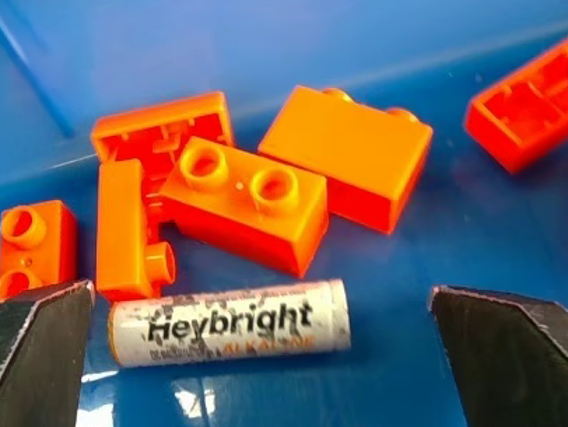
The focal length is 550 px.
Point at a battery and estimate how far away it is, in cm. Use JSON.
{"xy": [304, 317], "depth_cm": 11.9}
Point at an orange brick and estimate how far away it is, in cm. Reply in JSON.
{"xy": [241, 202], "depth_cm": 12.2}
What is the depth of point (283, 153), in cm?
12.7
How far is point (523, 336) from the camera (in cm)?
7.6
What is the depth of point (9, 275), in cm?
13.0
